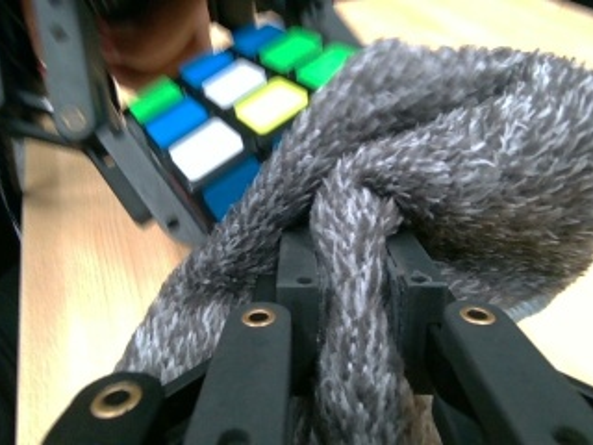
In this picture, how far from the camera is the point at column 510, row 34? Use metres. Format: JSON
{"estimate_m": 0.422}
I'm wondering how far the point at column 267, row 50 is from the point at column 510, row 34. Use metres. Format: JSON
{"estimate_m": 0.415}
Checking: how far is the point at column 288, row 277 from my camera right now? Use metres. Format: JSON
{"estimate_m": 0.075}
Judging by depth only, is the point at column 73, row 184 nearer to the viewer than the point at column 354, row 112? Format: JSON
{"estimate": false}
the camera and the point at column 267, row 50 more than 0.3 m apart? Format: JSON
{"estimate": false}
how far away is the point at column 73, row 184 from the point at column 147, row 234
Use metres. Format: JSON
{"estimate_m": 0.079}
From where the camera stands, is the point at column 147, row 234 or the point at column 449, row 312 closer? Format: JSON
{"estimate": "point at column 449, row 312"}
